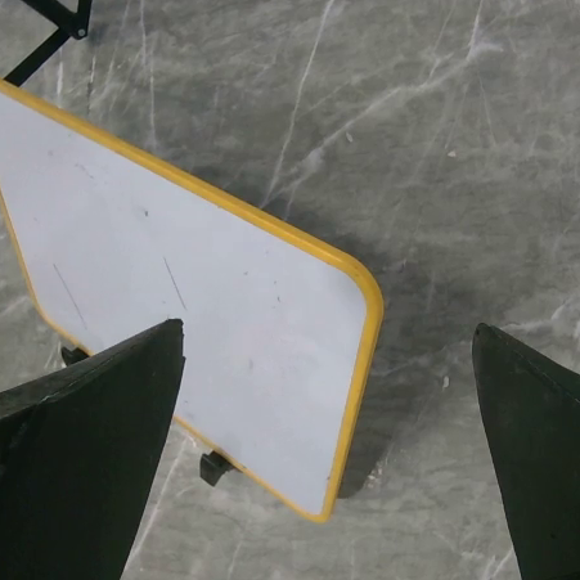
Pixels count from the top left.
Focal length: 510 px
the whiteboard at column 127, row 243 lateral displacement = Left: 12 centimeters
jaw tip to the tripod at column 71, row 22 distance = 44 centimeters
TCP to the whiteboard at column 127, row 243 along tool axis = 11 centimeters
